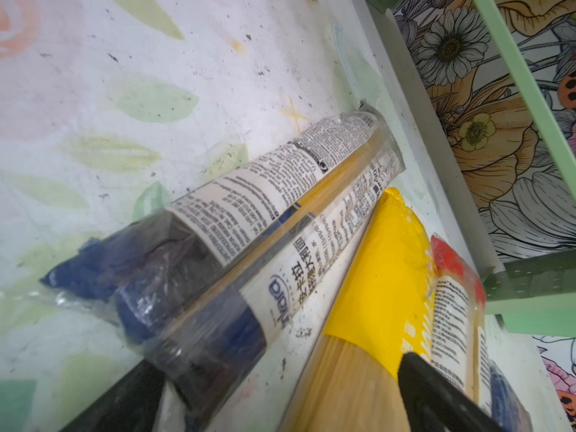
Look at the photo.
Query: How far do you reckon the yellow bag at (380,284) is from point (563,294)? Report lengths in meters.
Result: 0.200 m.
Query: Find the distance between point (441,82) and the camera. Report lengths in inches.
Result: 20.7 in.
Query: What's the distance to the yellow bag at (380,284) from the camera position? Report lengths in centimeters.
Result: 15.8 cm.
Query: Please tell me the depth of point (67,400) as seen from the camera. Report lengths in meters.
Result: 0.077 m.
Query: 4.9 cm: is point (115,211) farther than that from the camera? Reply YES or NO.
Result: YES.
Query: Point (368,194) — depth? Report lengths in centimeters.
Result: 17.6 cm.
